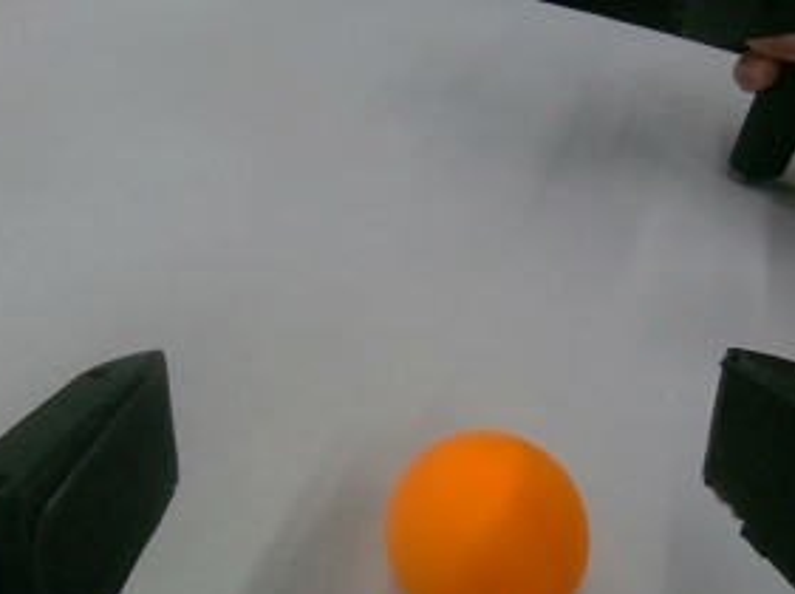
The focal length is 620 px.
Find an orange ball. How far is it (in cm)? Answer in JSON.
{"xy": [488, 524], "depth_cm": 11.2}
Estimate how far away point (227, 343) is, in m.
0.181
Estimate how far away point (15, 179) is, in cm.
22.4
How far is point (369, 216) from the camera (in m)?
0.232
